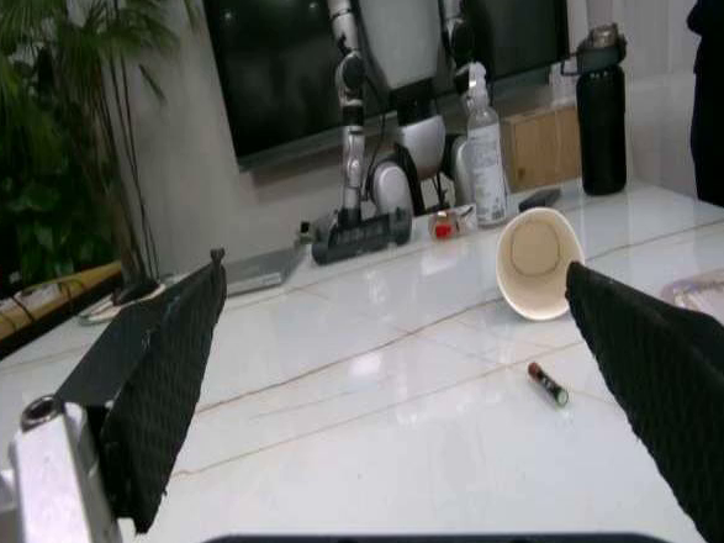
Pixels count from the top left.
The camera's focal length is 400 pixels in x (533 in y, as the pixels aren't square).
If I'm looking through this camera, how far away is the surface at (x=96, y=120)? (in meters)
~2.43m
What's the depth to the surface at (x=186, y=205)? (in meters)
~2.79m
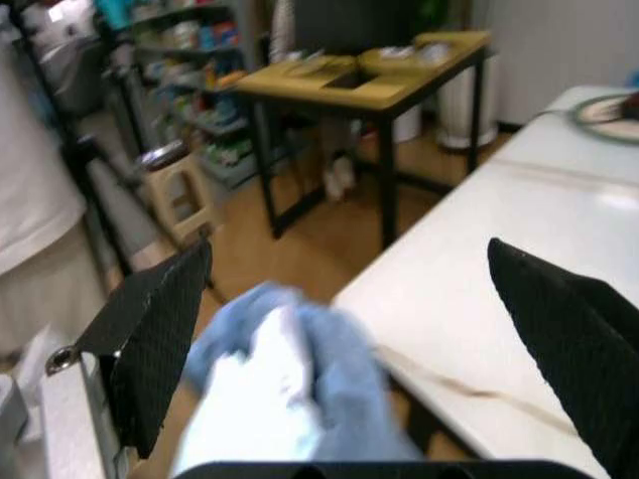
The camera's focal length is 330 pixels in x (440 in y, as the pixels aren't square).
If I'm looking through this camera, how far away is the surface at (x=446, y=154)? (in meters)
~2.47m
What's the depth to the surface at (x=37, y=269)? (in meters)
~0.61m
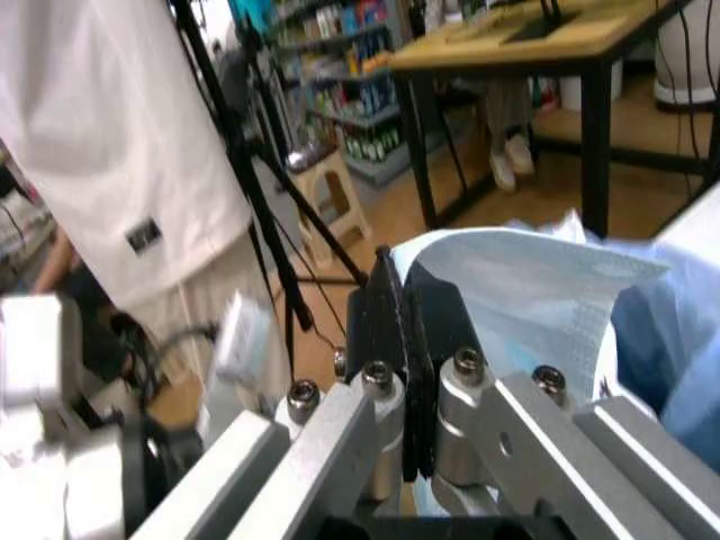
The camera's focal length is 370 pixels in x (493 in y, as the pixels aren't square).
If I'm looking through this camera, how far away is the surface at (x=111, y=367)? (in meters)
~2.06m
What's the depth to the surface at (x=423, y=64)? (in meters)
~1.47m
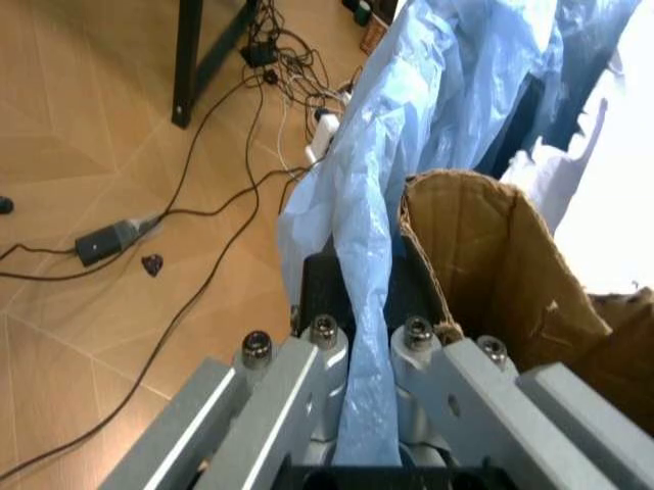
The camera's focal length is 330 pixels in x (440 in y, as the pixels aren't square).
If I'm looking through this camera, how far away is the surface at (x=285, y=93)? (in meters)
~1.55m
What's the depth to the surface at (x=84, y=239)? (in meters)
~0.88m
